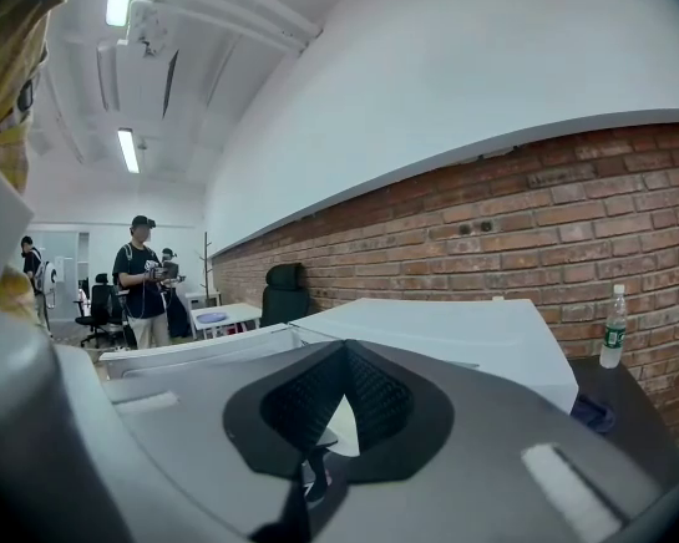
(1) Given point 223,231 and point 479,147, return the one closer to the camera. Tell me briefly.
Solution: Should be point 479,147.
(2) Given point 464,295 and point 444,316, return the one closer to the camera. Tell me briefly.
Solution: Should be point 444,316.
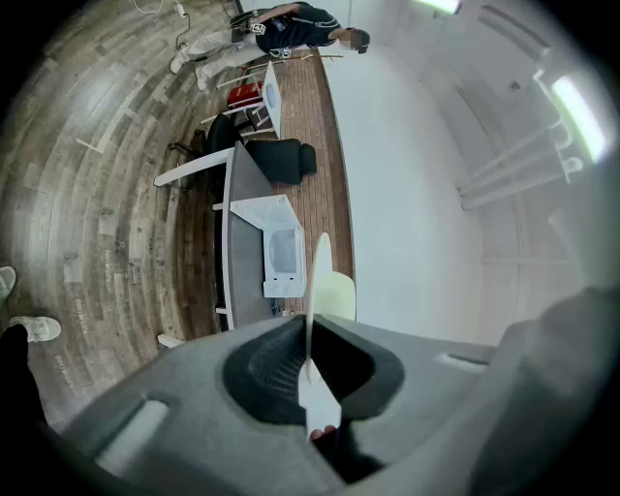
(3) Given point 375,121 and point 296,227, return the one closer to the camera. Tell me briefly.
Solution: Should be point 296,227.
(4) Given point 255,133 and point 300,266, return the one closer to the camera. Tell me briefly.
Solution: Should be point 300,266.
